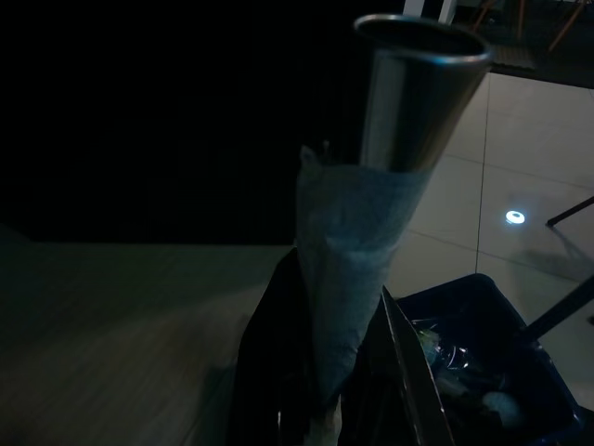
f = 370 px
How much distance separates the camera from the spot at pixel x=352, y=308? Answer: roughly 6.3cm
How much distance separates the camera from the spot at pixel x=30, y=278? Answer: roughly 83.2cm
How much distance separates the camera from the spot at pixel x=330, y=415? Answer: roughly 6.9cm
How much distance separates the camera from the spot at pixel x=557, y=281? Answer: roughly 91.0cm
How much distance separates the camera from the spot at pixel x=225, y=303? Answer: roughly 80.8cm
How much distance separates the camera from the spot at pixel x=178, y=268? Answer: roughly 86.1cm
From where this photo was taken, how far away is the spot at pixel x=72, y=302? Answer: roughly 80.6cm
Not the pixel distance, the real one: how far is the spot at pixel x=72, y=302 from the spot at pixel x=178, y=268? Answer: roughly 23.2cm
